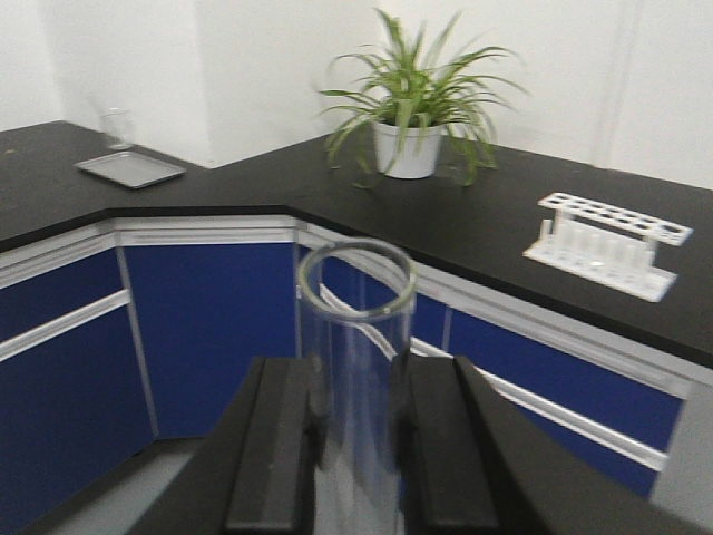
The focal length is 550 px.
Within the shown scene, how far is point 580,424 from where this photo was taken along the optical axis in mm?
929

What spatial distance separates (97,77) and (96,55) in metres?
0.061

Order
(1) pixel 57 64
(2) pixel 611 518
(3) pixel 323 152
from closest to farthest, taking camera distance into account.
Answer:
(2) pixel 611 518 < (3) pixel 323 152 < (1) pixel 57 64

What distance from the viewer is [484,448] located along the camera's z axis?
0.284 ft

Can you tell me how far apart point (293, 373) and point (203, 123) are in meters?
1.273

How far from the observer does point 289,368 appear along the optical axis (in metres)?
0.113

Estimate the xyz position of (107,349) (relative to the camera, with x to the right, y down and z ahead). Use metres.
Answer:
(-0.550, 0.221, 1.227)

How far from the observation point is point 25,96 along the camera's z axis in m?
1.601

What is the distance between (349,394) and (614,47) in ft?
4.834

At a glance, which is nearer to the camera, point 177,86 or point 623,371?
point 623,371

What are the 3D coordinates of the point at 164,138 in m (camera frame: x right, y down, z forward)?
(-0.489, -0.282, 1.410)

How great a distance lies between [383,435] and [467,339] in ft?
3.094

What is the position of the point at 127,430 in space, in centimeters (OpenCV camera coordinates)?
(-55.0, 43.6, 133.5)

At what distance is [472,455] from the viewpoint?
88mm

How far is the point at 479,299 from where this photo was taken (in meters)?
0.961

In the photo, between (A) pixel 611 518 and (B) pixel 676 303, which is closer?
(A) pixel 611 518

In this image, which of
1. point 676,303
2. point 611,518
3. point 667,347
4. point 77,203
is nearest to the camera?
point 611,518

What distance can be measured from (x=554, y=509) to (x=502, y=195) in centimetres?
122.1

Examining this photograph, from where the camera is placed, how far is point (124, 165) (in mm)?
1321

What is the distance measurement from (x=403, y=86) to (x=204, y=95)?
0.457 metres

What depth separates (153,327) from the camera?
4.179 feet

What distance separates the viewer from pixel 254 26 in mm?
1319
